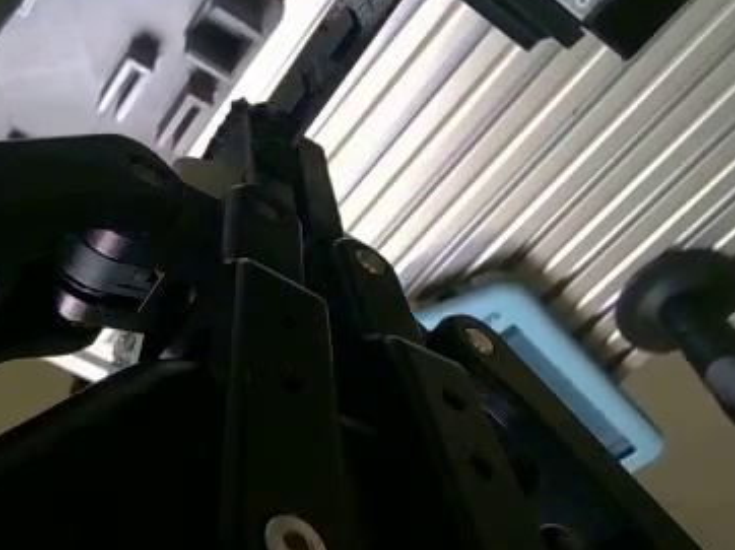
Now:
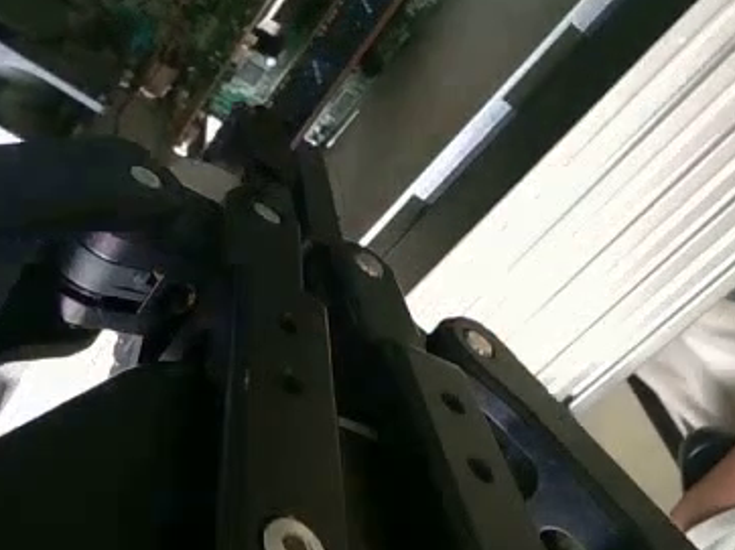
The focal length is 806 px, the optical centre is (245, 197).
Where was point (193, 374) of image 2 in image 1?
on the gripper
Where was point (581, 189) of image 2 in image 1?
out of view
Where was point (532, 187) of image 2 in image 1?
out of view
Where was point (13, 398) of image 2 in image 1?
hidden
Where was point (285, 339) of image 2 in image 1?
on the gripper
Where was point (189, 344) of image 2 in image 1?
on the gripper
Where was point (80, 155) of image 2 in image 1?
on the gripper
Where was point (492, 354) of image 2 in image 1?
on the gripper
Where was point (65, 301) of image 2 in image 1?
on the gripper
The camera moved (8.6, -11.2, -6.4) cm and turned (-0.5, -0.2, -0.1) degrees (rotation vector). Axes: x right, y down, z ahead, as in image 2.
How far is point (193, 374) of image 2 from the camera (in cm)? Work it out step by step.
Match in image 1: it moves with the camera, so can't triangulate
Estimated depth: about 8.9 cm
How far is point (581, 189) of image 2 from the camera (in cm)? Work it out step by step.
Match in image 1: out of view, so can't triangulate
Estimated depth: about 47.5 cm
